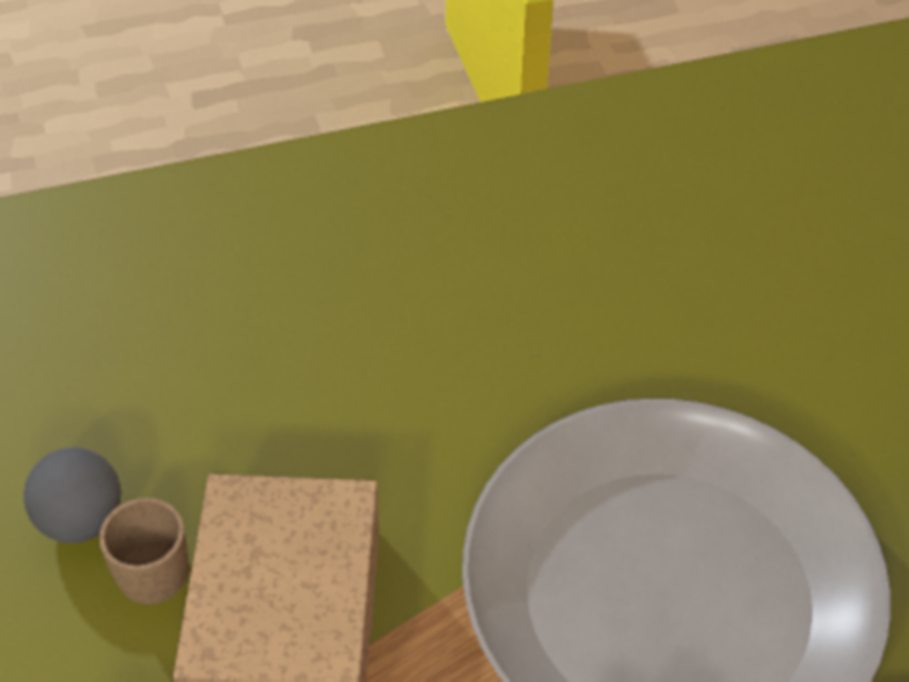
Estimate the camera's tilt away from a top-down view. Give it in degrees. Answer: Approximately 39°.
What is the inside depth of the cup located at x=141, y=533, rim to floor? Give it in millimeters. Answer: Approximately 42 mm.
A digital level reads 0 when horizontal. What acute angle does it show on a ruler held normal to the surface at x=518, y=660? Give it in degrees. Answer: Approximately 54°.
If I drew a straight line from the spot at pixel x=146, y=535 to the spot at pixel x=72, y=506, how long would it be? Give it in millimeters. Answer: Approximately 52 mm.
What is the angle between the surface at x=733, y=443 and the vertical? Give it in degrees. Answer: Approximately 52°.
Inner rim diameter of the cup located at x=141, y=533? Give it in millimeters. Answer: Approximately 43 mm.
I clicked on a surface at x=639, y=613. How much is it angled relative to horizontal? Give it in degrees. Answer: Approximately 0°.
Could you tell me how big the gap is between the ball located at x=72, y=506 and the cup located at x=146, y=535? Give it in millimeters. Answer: Approximately 9 mm.
